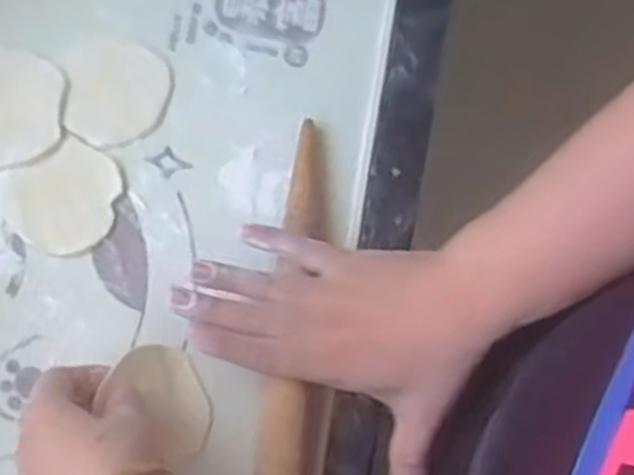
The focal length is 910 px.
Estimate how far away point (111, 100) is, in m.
0.521
